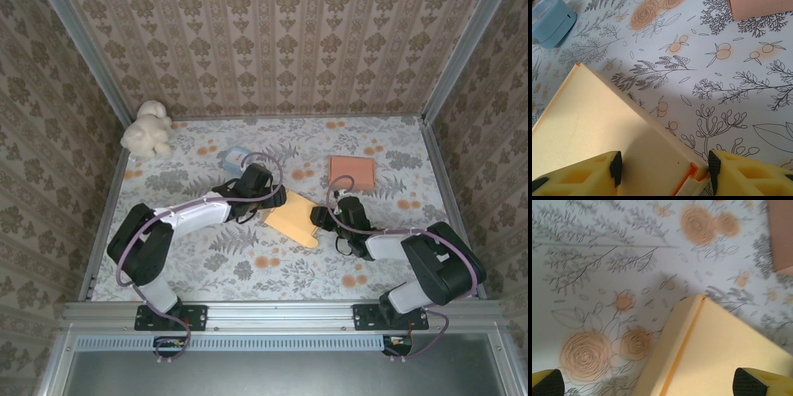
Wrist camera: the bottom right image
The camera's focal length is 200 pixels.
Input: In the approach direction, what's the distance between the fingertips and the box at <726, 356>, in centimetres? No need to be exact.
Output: 5 cm
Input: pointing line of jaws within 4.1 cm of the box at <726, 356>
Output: no
